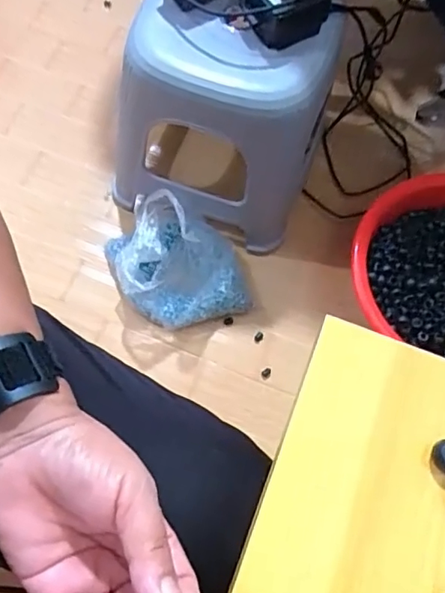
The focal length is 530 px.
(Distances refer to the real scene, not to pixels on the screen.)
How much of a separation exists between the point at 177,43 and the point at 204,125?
0.109 m

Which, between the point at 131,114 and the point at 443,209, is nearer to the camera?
the point at 131,114

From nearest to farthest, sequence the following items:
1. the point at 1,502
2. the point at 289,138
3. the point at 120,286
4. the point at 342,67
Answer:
the point at 1,502 < the point at 289,138 < the point at 120,286 < the point at 342,67

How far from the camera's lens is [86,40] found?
111.4 cm

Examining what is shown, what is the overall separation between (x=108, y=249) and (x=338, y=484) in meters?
0.613

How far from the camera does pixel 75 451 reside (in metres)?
0.238

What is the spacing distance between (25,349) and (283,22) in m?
0.558

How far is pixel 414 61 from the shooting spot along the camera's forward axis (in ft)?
3.163

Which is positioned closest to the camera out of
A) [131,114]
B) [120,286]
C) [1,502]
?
[1,502]

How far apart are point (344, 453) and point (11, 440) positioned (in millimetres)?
180

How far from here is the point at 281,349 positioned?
32.21 inches

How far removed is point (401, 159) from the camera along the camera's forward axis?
95.7 centimetres

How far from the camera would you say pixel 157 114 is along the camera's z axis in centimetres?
67.7

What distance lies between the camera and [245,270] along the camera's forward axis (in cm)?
86.7

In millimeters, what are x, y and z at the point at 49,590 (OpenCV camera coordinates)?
(-79, 135, 231)

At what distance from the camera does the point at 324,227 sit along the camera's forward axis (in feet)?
2.985

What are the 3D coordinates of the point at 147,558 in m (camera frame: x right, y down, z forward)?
(-0.032, 0.110, 0.216)

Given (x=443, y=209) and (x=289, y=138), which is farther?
(x=443, y=209)

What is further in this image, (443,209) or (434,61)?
(434,61)

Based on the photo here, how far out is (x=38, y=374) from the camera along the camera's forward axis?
0.824 feet

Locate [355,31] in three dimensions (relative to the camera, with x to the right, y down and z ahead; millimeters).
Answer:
(180, -365, 770)

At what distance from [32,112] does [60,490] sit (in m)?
0.917

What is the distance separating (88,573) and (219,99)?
576 millimetres
